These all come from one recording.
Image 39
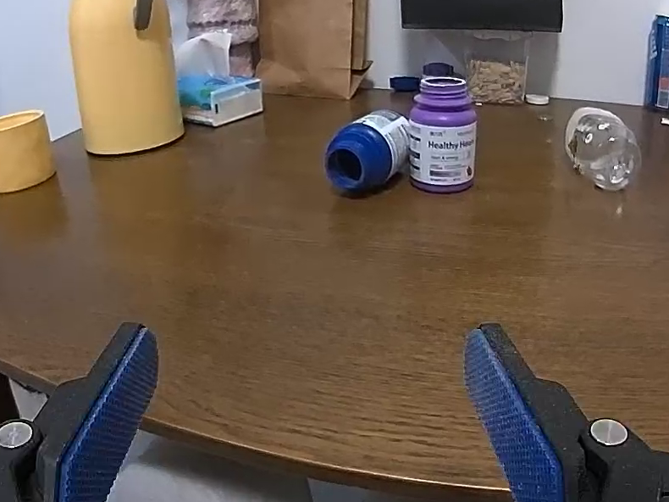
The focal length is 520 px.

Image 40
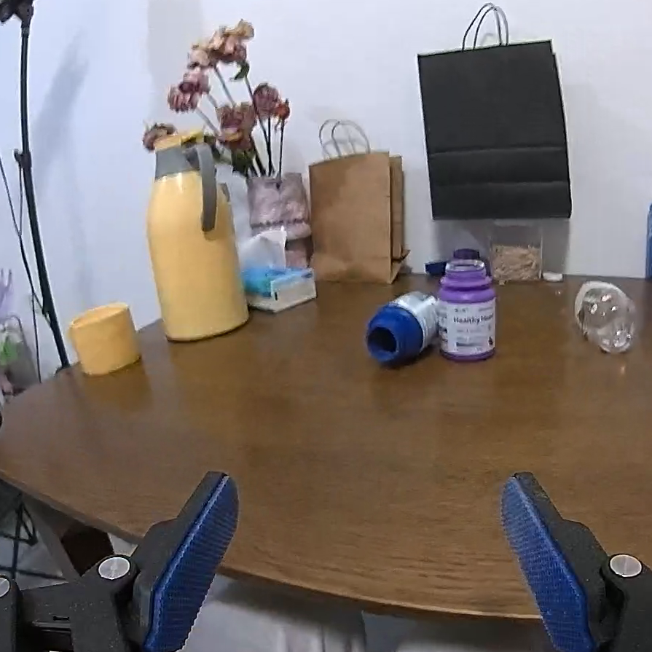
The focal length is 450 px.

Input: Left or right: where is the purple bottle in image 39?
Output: right
